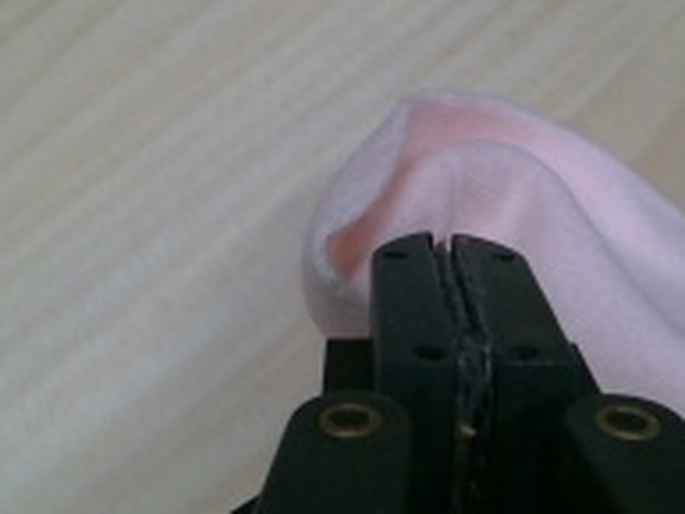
Where along the depth axis is the spot at [679, 249], counting from the camera? Give it in mm. Digits only. Answer: 139
For the log: distance between the spot at [569, 235] and the spot at [5, 140]? Give it in mm. Digits only. Answer: 120
What's the additional depth of the spot at [356, 140] compared with the spot at [569, 235]? Give it in mm. Digits only. Answer: 48
What is the depth value of the spot at [282, 108]? Give it in mm. Digits only. Answer: 169
What is the distance between the spot at [679, 249] and the spot at [47, 218], measured point to point? Give it in mm. Digits only. Answer: 125
How far into the scene is the spot at [55, 90], counting from the camera? Give it in mm. Digits only. Answer: 172
From the camera, how far is the spot at [5, 140]? Give it in mm. Digits only. Answer: 168
